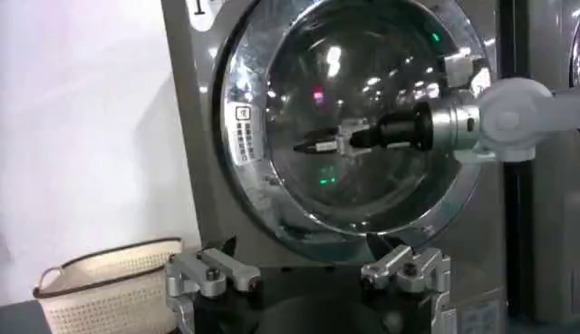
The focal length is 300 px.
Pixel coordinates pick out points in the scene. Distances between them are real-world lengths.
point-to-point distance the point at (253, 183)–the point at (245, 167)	0.03 m
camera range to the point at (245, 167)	0.52 m
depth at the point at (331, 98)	0.58 m
